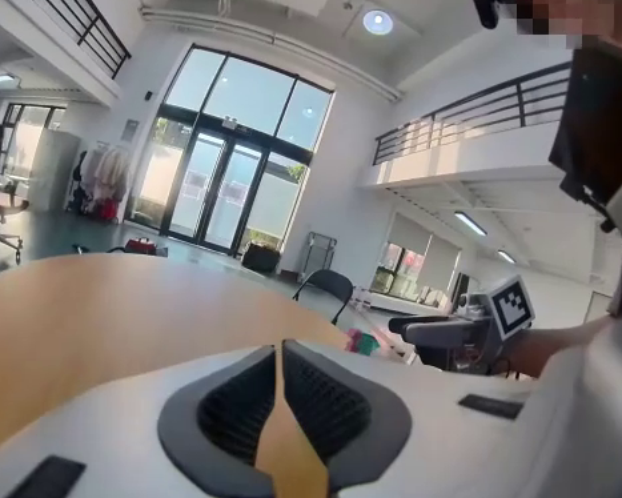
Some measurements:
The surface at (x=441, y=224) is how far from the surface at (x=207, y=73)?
About 671.6 cm
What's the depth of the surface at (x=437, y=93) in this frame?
About 277.6 cm
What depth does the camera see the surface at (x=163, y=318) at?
About 34.7 cm
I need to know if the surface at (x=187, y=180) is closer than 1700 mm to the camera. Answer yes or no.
No
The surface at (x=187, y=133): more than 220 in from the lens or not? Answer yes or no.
No
